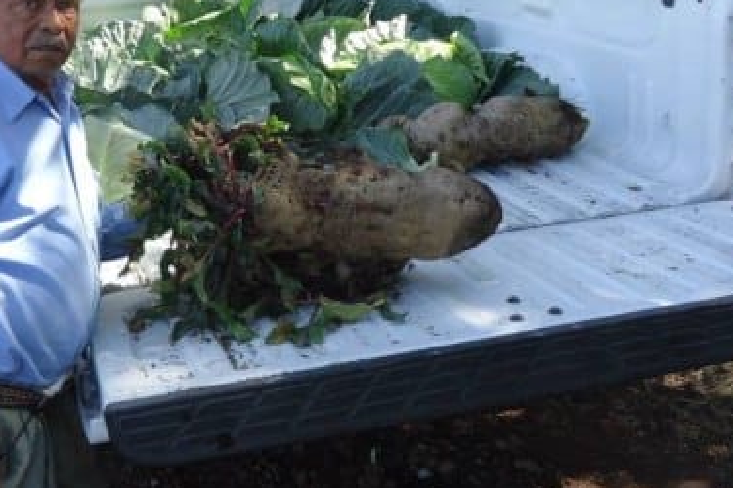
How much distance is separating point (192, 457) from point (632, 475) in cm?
207

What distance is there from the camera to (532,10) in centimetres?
407

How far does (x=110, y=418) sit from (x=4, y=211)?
1.52ft

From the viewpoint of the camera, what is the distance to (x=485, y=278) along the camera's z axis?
278 centimetres

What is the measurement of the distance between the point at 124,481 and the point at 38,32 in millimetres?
2125

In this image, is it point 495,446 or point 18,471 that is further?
point 495,446

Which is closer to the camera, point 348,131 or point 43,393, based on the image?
point 43,393

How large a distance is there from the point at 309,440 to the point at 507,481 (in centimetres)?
159

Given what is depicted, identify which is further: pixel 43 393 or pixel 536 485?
pixel 536 485

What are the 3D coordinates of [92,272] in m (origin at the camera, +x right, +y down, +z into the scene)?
(-0.58, 0.06, 2.21)

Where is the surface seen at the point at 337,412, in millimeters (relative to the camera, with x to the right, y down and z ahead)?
(-65, 357, 2293)

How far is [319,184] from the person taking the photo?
271 cm

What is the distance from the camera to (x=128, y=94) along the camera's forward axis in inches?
135

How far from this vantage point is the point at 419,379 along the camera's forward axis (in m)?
2.34

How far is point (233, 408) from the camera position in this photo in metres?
2.19

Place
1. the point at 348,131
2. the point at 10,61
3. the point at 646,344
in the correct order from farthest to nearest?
the point at 348,131, the point at 646,344, the point at 10,61

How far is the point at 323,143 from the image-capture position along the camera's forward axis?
127 inches

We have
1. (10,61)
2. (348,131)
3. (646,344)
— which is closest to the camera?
(10,61)

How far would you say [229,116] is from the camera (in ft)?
11.0

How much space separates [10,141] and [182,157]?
71 centimetres

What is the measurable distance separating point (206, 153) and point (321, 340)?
1.92 ft

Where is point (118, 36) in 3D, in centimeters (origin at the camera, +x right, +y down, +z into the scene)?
(-97, -81, 402)

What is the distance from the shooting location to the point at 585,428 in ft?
13.5
